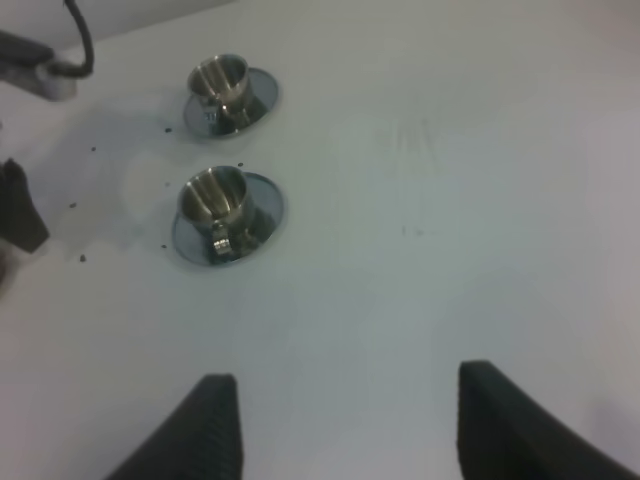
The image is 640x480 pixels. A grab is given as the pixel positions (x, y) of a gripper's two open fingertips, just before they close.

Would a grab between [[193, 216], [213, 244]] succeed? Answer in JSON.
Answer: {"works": false, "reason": "too_narrow"}

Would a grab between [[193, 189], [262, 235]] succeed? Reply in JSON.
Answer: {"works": true}

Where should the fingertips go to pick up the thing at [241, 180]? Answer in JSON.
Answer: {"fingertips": [[170, 239], [262, 179]]}

